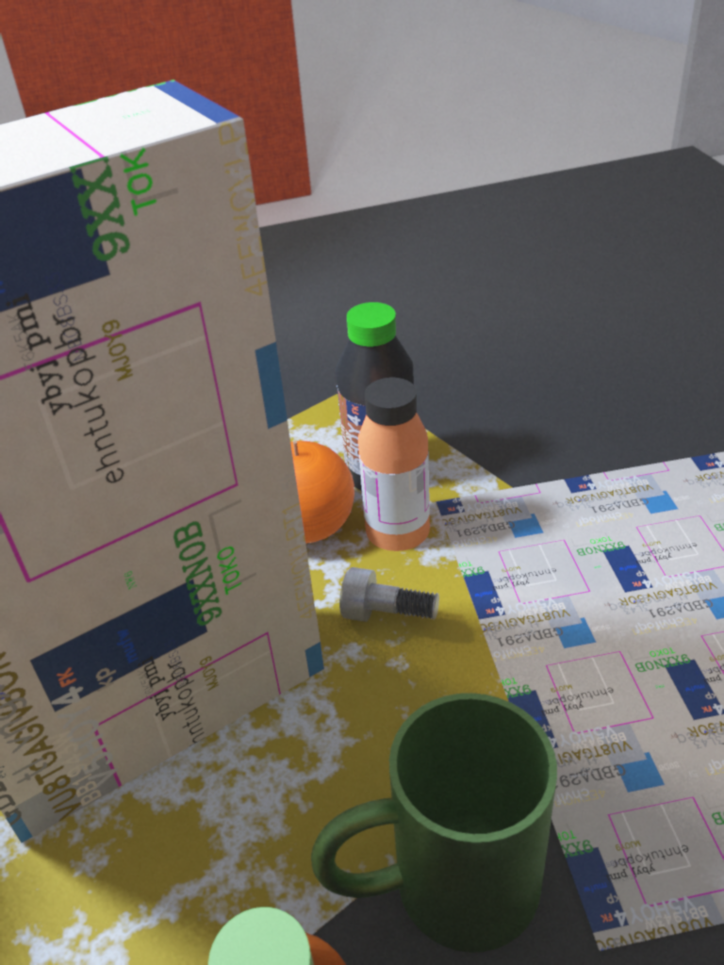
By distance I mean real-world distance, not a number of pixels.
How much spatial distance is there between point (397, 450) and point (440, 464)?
119 mm

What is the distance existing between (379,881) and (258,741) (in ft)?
0.376

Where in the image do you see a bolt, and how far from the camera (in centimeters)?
(382, 597), 52.8 centimeters

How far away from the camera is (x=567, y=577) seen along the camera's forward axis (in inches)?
22.01

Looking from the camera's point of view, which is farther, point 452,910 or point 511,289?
point 511,289

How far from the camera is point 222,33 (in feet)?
7.581

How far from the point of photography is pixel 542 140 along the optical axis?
112.05 inches

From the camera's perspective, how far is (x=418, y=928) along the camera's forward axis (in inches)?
16.10

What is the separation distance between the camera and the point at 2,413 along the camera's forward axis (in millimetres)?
322

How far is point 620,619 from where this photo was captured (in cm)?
53.2

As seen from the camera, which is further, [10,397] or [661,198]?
[661,198]

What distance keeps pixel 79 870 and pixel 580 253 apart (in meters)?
0.680

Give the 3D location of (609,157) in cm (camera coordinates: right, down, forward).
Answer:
(73.6, -96.5, 271.6)

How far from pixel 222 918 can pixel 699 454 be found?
432 mm

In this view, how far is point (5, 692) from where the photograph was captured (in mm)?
392

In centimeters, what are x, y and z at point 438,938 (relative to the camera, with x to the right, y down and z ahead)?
(3.4, 19.9, 39.9)

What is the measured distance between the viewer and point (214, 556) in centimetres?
42.0

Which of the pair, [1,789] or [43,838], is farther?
[43,838]
